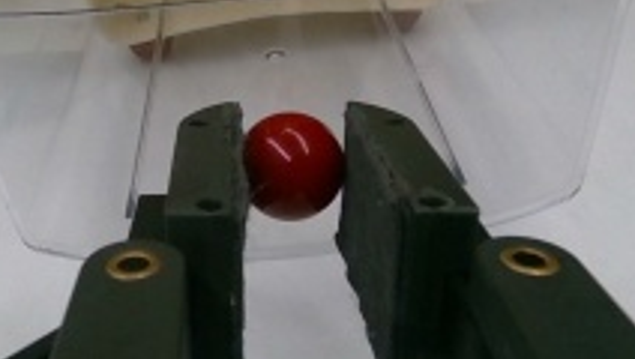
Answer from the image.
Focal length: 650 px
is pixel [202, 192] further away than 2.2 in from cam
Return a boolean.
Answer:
True
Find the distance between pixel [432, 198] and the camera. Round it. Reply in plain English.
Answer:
Somewhere near 3 in.
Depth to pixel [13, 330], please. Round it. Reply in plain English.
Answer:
6 in, roughly.
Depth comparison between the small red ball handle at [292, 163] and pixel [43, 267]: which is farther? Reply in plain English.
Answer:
Pixel [43, 267] lies farther out.
